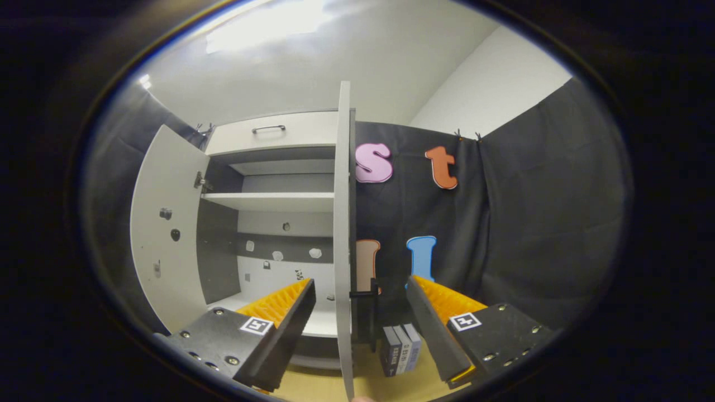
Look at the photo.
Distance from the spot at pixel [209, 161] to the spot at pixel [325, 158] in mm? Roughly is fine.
about 437 mm
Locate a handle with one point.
[268, 129]
